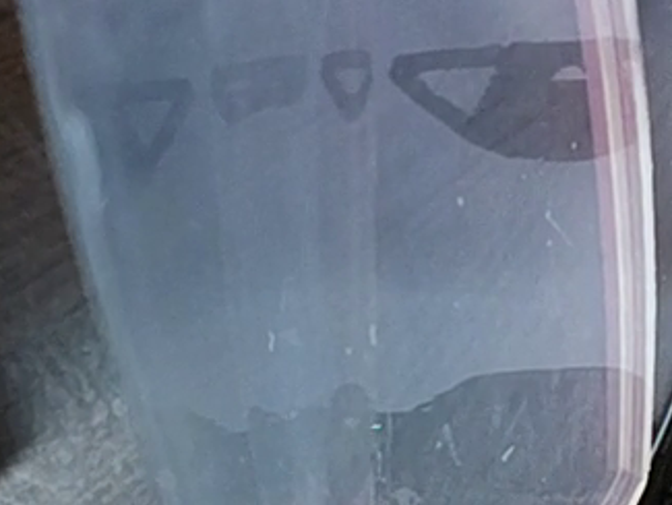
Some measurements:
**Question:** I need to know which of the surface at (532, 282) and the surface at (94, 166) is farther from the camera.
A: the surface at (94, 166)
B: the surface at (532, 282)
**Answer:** B

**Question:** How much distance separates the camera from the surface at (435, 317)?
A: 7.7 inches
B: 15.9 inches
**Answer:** A

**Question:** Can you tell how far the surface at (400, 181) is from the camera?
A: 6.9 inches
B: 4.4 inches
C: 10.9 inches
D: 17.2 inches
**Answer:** A

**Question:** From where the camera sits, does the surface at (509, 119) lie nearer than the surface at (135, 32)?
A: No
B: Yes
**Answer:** A

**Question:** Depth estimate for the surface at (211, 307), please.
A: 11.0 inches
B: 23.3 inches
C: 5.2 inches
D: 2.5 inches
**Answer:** C

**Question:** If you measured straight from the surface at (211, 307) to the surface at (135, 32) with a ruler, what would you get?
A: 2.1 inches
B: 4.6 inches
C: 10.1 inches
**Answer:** A

